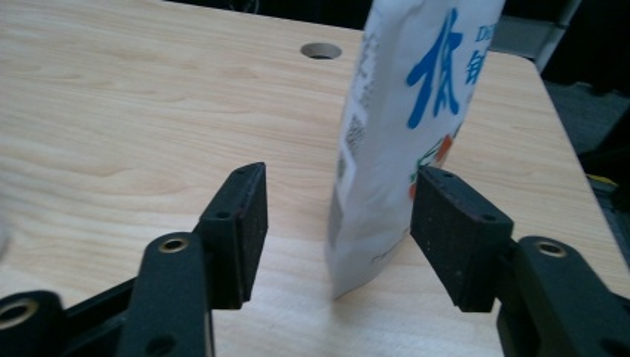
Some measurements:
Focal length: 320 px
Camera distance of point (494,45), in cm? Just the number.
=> 137.6
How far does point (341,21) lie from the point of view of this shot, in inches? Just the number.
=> 62.6
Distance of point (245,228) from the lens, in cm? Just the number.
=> 7.6
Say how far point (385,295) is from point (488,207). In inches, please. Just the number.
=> 4.2
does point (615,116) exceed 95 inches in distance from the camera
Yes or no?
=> No
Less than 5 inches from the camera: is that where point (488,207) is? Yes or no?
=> Yes
